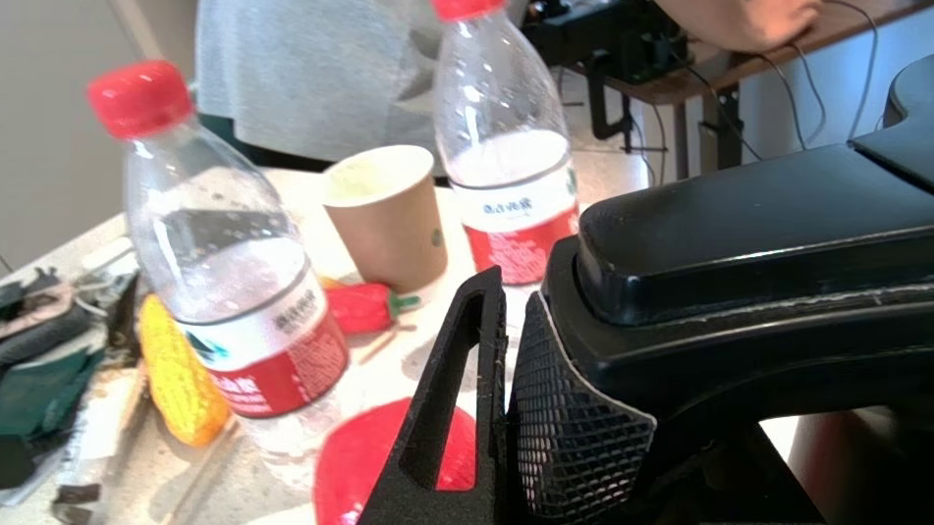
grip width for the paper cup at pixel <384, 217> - 0.07 metres.
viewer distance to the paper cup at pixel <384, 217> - 0.40 metres.
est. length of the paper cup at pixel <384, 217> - 0.10 metres.
